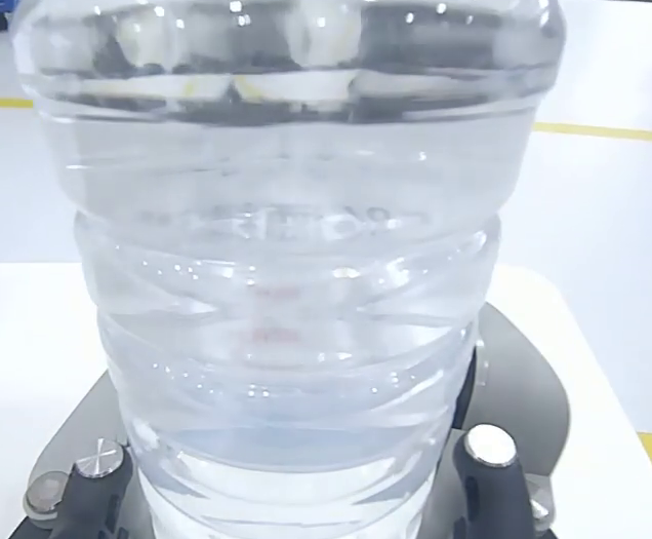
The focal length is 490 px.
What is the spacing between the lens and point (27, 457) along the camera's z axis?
8.96 inches

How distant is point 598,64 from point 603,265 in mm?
1744

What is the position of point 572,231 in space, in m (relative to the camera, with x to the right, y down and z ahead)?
(0.717, -0.090, 1.521)

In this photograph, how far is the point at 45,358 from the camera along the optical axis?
27.5 cm

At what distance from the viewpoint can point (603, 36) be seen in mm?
3032

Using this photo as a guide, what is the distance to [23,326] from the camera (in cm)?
29.3

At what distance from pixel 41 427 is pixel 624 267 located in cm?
149.7

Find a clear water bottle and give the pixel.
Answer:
(287, 185)

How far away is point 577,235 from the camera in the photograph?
1.505m

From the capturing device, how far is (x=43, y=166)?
5.351ft

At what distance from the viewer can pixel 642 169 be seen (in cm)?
183.0

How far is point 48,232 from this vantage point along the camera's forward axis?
4.449ft

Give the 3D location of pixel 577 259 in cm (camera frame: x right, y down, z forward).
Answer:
(68.1, -0.8, 141.3)
